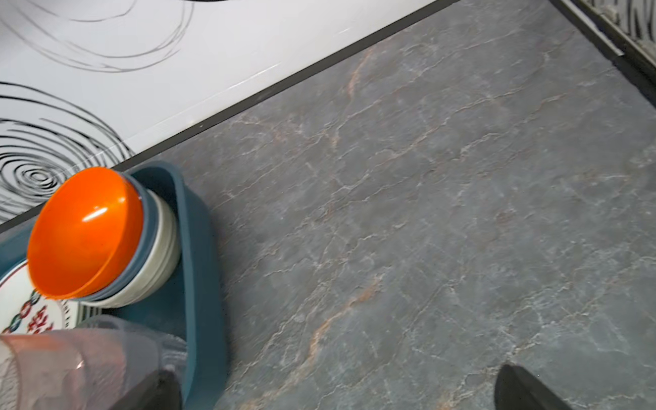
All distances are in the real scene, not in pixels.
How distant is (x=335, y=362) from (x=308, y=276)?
7.6 cm

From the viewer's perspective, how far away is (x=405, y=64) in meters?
0.391

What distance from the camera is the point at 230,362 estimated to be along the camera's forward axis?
1.068 ft

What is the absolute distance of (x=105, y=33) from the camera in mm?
388

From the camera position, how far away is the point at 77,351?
0.232 metres

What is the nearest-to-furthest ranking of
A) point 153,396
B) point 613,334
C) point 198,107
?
point 153,396 < point 613,334 < point 198,107

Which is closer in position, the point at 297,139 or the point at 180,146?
the point at 297,139

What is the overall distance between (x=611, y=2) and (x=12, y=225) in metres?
0.888

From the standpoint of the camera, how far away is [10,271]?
416 mm

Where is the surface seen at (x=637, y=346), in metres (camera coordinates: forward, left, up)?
(0.228, -0.210, -0.089)

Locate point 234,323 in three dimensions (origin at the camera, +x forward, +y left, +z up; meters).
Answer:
(0.340, 0.091, -0.108)

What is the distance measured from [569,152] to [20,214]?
30.68 inches

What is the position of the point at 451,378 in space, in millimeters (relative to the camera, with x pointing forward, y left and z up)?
(259, -93, -122)

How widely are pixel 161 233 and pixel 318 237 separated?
15.0 cm

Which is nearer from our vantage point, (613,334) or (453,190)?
(613,334)

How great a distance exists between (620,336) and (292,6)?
16.97 inches

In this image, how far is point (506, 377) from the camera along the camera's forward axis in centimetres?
9.1

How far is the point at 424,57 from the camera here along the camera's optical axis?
0.386 metres

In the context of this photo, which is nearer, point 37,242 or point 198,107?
point 37,242

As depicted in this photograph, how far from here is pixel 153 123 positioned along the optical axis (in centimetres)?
49.8

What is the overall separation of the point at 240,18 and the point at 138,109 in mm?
194

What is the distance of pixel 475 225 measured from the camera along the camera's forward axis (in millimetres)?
295

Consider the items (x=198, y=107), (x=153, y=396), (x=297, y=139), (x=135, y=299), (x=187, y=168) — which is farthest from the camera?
(x=198, y=107)
